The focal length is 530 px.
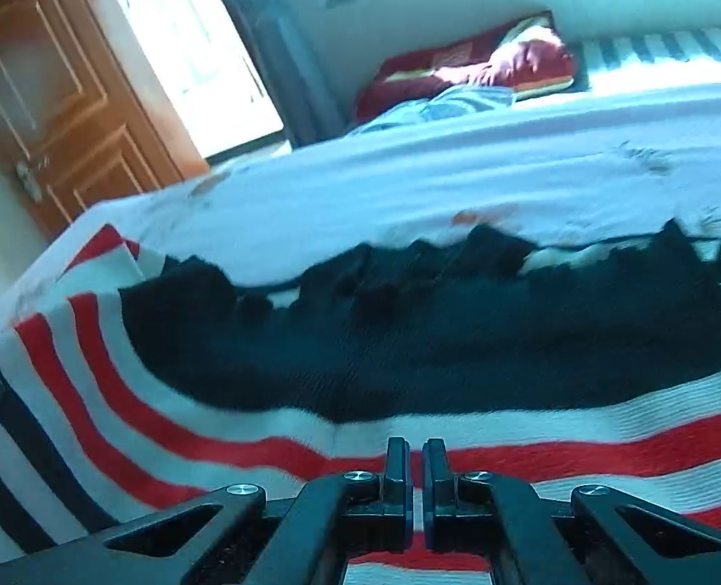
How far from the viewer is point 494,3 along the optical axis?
161.3 centimetres

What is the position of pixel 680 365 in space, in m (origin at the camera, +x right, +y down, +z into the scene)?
(0.128, 0.028, 0.183)

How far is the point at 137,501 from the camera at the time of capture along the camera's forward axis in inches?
10.03

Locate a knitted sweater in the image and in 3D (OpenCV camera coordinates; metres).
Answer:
(451, 345), at (0.045, 0.026, 0.256)

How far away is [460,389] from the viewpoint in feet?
0.752

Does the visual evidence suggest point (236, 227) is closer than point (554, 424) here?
No

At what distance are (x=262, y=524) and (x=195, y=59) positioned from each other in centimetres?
449.3

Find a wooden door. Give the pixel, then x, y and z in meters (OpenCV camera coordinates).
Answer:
(40, 83), at (-1.487, -0.967, 1.977)

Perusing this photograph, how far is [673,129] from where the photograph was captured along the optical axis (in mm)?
346

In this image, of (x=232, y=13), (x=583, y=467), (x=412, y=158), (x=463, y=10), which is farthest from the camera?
(x=232, y=13)

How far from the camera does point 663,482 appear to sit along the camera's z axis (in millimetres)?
155

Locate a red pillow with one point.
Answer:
(473, 62)

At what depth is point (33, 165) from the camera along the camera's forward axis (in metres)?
1.981

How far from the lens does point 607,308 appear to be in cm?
22.7

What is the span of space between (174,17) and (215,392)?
14.323ft

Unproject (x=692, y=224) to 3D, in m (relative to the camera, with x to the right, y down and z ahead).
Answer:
(0.192, -0.043, 0.264)

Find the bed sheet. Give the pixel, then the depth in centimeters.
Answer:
[558,168], 36.8 centimeters

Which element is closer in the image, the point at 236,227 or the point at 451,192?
the point at 451,192

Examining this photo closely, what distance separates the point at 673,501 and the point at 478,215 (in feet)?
0.819

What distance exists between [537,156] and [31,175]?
89.98 inches

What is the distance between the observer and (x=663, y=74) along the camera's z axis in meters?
1.126
